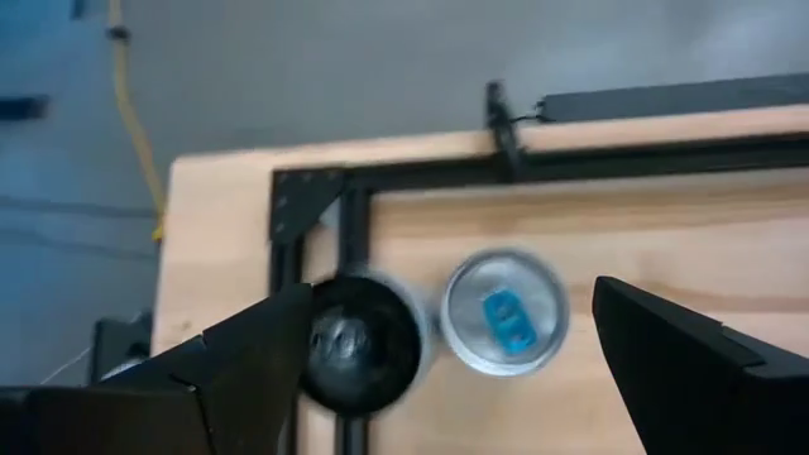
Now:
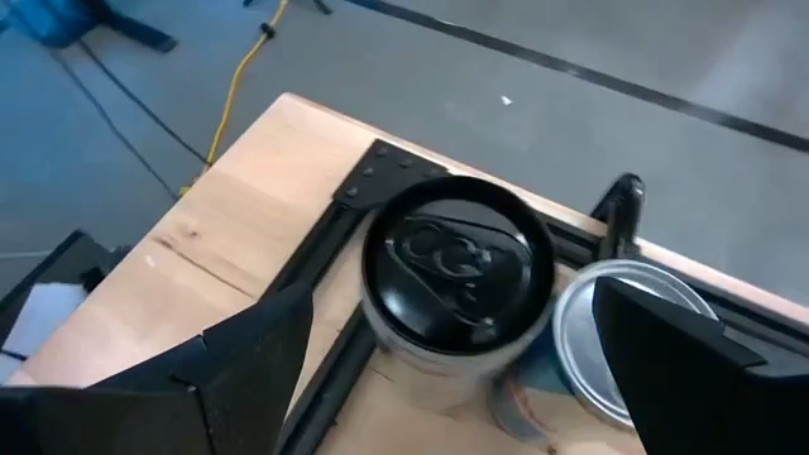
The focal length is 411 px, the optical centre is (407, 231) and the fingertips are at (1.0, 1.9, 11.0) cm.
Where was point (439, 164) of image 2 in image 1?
[334, 165]
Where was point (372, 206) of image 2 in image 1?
[303, 231]
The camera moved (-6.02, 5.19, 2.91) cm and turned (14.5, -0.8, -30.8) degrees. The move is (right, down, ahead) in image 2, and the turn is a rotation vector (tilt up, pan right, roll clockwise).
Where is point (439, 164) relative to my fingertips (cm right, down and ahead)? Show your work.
In image 1: (334, 165)
Lens distortion: small
Without the rotation = (334, 165) rotated by (-14.5, 0.8, 30.8) degrees = (357, 239)
Shift in x = 357 - 439 = -82 px
Pixels from centre = 357 - 407 = -50 px
Depth = (focal length · move right - pixels from centre · move ahead) / shift = (411 · (-6.02) - (-50) · 2.91) / (-82) = (-2474.22 - (-145.5)) / (-82) = -2328.72 / (-82) = 28.4 cm
Right of the camera = (x - centre x) · depth / focal length = (439 - 407) · 28.4 / 411 = 2.2 cm
Down from the camera = (y - centre y) · depth / focal length = (164 - 231) · 28.4 / 411 = -4.6 cm
From the fingertips = (right, down, depth) - fingertips = (2.2, -4.6, 28.4) - (1.0, 1.9, 11.0) = (1.2, -6.5, 17.4) cm
Between the fingers? no
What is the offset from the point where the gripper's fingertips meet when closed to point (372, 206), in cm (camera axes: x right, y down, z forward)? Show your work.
In image 1: (303, 231)
Lens distortion: small
Without the rotation = (303, 231) rotated by (-14.5, 0.8, 30.8) degrees = (295, 279)
Shift in x = 295 - 372 = -77 px
Pixels from centre = 295 - 407 = -112 px
Depth = (focal length · move right - pixels from centre · move ahead) / shift = (411 · (-6.02) - (-112) · 2.91) / (-77) = (-2474.22 - (-325.92)) / (-77) = -2148.3 / (-77) = 27.9 cm
Right of the camera = (x - centre x) · depth / focal length = (372 - 407) · 27.9 / 411 = -2.4 cm
Down from the camera = (y - centre y) · depth / focal length = (206 - 231) · 27.9 / 411 = -1.7 cm
From the fingertips = (right, down, depth) - fingertips = (-2.4, -1.7, 27.9) - (1.0, 1.9, 11.0) = (-3.4, -3.6, 16.9) cm
Between the fingers? no
